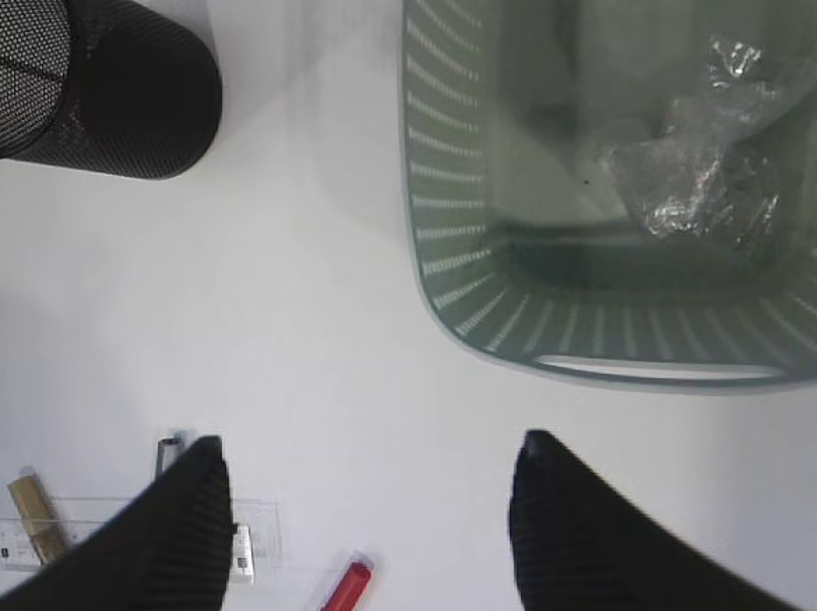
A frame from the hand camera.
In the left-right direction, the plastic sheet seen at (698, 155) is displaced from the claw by twelve centimetres to the right.
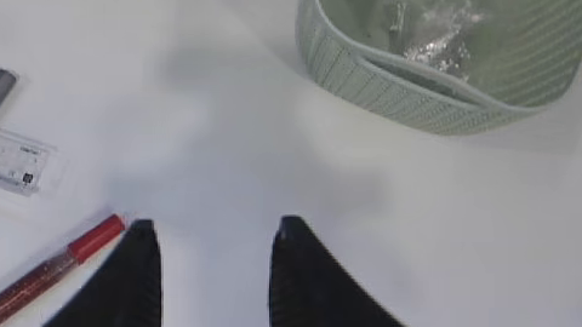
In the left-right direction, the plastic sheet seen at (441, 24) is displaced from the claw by fifteen centimetres to the right.
